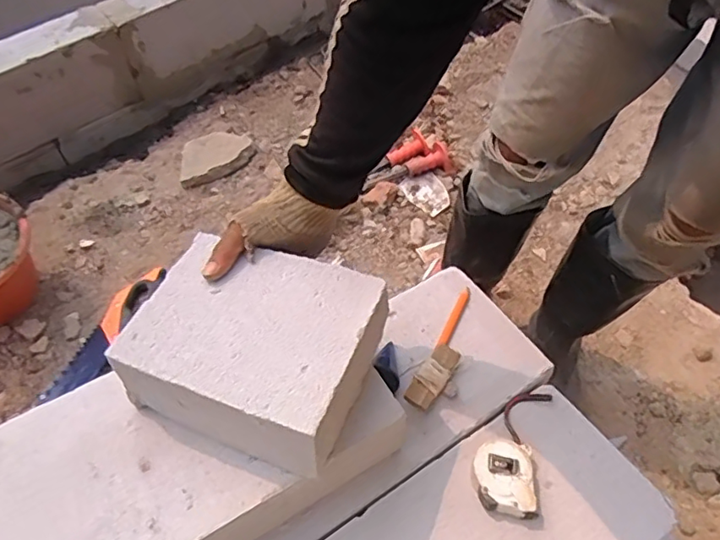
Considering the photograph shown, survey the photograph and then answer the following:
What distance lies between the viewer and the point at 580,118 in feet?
2.13

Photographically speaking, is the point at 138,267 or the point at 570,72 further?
the point at 138,267

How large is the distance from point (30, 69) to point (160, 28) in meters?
0.30

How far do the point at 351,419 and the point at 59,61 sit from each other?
41.78 inches

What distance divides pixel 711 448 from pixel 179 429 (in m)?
0.88

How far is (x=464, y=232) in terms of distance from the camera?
84.4 centimetres

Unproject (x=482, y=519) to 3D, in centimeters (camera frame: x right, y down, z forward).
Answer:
(12.9, 26.4, 60.4)

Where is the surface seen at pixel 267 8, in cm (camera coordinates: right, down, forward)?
(-24.0, -68.2, 149.5)

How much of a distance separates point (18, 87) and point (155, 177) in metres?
0.32

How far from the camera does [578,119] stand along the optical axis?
25.62 inches

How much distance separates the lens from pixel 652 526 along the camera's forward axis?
0.59 meters

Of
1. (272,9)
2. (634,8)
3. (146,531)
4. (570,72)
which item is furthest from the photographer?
(272,9)

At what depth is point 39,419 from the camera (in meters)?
0.57

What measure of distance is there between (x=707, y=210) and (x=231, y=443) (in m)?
0.56

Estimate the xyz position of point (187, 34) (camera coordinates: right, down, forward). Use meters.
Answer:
(-0.413, -0.564, 1.379)

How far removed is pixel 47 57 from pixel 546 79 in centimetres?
104.4

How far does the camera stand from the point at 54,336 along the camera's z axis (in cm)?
104.2

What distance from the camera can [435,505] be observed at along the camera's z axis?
0.62 meters

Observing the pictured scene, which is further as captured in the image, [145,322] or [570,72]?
[570,72]

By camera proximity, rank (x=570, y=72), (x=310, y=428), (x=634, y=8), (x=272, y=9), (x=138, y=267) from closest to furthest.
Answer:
(x=310, y=428) → (x=634, y=8) → (x=570, y=72) → (x=138, y=267) → (x=272, y=9)

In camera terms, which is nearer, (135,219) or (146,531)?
(146,531)

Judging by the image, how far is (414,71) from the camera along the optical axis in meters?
0.45

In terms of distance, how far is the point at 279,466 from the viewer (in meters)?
0.54
